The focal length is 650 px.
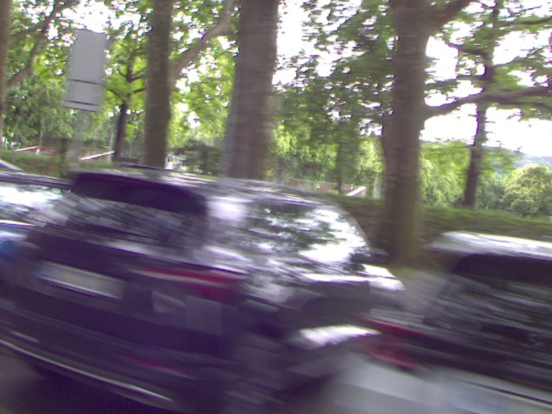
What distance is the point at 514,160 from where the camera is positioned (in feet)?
82.8

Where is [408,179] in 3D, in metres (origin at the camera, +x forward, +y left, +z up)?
(14.42, -2.89, 0.58)

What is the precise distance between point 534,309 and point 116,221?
7.75ft

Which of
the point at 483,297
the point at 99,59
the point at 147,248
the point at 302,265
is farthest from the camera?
the point at 99,59

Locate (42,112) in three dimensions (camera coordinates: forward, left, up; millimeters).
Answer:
(40380, 14989, 5784)

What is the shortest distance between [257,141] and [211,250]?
15.5 ft

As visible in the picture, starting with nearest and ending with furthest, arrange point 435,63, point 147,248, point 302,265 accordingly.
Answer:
point 147,248, point 302,265, point 435,63

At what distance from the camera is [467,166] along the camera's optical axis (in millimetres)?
26442

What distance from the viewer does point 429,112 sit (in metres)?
14.6

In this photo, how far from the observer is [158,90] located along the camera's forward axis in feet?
57.9

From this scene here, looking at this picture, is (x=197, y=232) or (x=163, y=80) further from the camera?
(x=163, y=80)

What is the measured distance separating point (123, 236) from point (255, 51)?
4946 mm

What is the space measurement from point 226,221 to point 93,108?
6.95 meters

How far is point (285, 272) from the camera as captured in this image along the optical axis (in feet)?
13.6

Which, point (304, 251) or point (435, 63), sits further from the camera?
point (435, 63)

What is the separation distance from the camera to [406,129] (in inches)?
567

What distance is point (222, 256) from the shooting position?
354 cm

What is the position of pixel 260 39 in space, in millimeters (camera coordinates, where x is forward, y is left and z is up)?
(8045, 192, 2022)

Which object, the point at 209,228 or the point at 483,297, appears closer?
the point at 483,297

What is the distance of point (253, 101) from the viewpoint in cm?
809

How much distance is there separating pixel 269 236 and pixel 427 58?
11.3 meters

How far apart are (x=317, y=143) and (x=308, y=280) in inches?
882

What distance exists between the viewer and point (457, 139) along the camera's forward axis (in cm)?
2639
